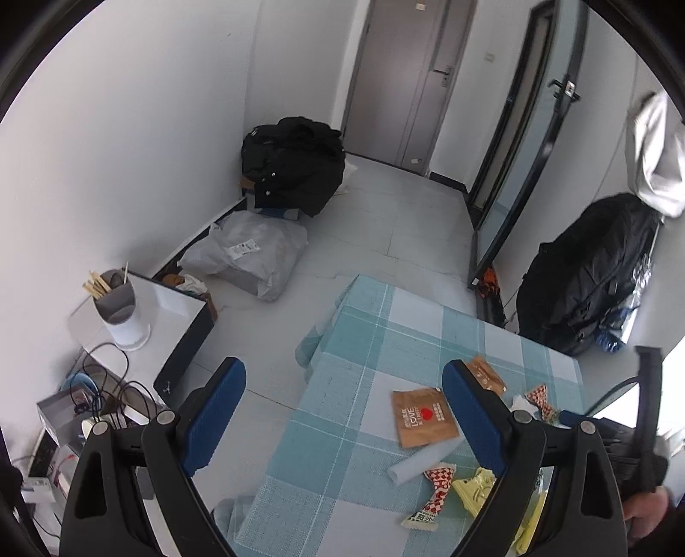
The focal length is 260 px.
Prompt: Where along the depth axis is the heart packet seen at (422, 417), counting from the camera?
(A) 8 cm
(B) 24 cm
(C) 16 cm
(D) 11 cm
Response: (B)

Prompt: What is the direct line distance between the yellow bag seen at (475, 488) and the heart packet seen at (422, 417)?
(A) 5 cm
(B) 9 cm
Response: (B)

Prompt: Tell me if the point at (391, 189) is farther away than the white side table seen at (171, 309).
(A) Yes
(B) No
Response: (A)

Prompt: Depth to the point at (297, 220), please.
(A) 123 cm
(B) 454 cm
(C) 64 cm
(D) 236 cm
Response: (A)

Prompt: camera distance: the grey parcel seen at (248, 257) less than the point at (355, 201)?
(A) Yes
(B) No
Response: (A)

Prompt: Camera-wise, the yellow bag seen at (475, 488) or the black bag seen at (295, 167), which is closer?
(A) the black bag
(B) the yellow bag
Response: (B)

